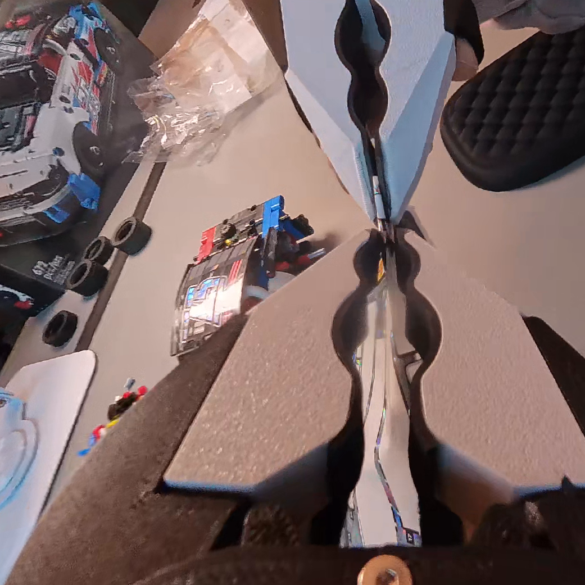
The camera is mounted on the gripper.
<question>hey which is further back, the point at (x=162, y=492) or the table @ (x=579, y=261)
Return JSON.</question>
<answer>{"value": "table @ (x=579, y=261)"}</answer>
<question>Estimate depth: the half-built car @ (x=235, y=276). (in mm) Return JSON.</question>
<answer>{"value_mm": 341}</answer>
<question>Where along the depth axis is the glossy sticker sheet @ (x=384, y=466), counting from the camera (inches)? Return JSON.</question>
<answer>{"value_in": 10.7}</answer>
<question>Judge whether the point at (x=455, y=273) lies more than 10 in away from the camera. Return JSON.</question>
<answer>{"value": false}</answer>
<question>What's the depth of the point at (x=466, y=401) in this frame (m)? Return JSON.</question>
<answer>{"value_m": 0.073}</answer>
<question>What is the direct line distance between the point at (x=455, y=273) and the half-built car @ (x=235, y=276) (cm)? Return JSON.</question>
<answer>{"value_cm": 24.9}</answer>
